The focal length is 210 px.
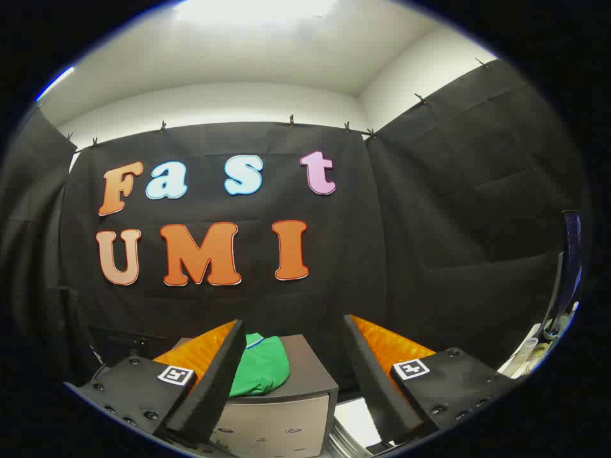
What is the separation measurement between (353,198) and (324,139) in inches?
20.17

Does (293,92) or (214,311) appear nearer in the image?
(214,311)

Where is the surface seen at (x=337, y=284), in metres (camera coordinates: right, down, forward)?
(0.181, 0.348, 1.091)

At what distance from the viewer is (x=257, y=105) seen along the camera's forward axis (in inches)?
55.52

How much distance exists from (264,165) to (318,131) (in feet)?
1.67

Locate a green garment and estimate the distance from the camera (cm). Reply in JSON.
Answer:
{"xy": [260, 371], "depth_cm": 44.1}

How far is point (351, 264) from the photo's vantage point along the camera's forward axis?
44.71 inches

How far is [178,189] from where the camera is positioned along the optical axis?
0.93 meters

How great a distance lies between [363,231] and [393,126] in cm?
90.6

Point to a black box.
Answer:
[125,343]

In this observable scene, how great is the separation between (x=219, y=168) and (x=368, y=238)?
984 mm

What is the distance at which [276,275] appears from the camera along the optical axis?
1.00 metres

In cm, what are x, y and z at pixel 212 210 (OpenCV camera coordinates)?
(-47.0, -10.8, 96.8)

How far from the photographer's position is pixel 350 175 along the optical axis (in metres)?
1.26

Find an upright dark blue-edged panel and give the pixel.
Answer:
(569,268)

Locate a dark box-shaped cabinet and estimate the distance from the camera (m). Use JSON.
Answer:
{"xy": [307, 374], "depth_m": 0.449}

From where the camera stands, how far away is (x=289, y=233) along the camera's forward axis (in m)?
1.06

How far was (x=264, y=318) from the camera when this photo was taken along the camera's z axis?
0.94 meters

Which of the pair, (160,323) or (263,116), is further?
(263,116)

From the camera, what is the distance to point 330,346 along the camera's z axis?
100.6cm

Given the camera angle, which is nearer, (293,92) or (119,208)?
(119,208)
